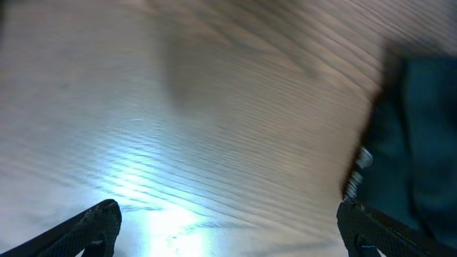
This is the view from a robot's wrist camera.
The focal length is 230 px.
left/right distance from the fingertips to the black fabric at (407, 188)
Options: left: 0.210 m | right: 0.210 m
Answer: right: 0.210 m
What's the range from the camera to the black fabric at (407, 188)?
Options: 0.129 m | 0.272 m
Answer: 0.272 m
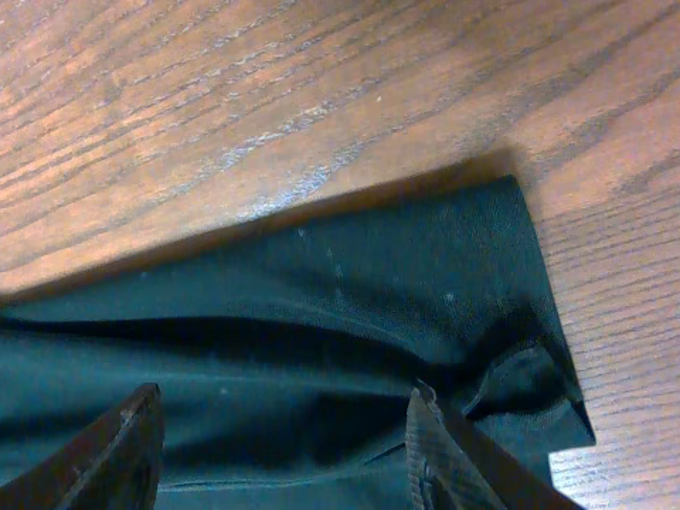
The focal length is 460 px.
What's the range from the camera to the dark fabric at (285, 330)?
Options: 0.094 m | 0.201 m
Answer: 0.201 m
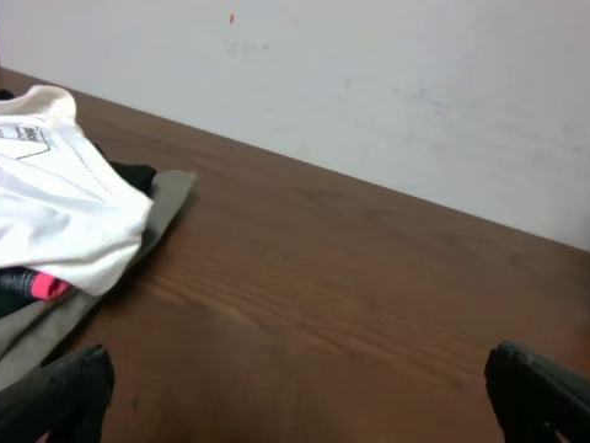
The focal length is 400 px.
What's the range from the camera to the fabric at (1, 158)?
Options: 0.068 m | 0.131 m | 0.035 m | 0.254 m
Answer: 0.254 m
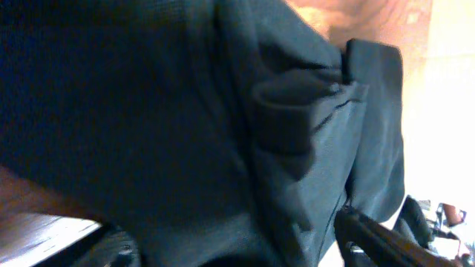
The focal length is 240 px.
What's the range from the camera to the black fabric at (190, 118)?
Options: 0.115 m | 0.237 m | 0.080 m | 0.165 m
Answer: 0.115 m
